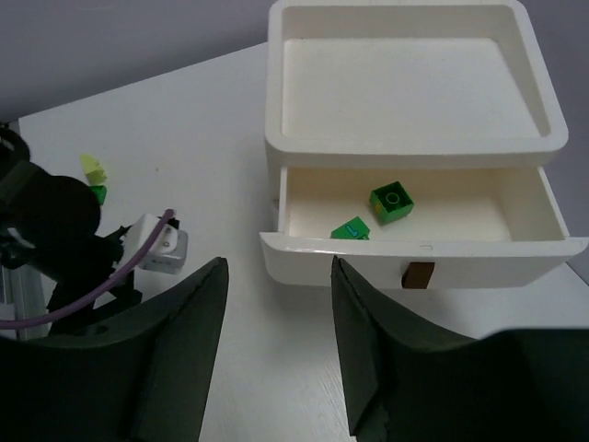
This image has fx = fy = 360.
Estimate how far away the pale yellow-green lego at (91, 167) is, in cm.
60.0
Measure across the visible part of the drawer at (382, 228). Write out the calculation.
Physical span ≈ 24.1 cm
Opposite edges: (276, 228), (566, 228)
Span in pixels = 566 - 276 = 290 px
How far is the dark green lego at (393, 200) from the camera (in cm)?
37.0
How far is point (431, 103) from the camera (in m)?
0.355
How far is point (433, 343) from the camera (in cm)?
6.7
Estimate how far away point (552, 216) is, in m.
0.306
